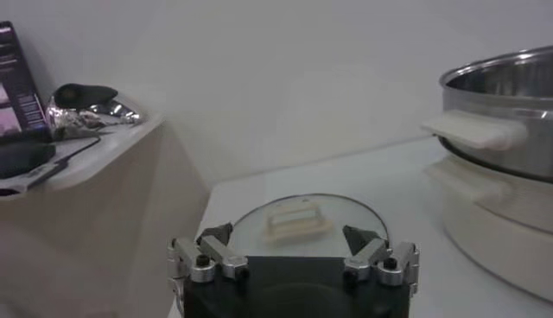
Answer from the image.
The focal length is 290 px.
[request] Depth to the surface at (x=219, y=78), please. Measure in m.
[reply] It's roughly 0.649m from the lens.
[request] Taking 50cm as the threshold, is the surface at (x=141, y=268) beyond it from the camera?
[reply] yes
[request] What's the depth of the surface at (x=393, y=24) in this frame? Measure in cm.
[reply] The depth is 61.8cm.
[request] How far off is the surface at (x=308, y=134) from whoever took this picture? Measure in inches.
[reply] Around 27.9in.
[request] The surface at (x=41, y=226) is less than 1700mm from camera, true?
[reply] yes
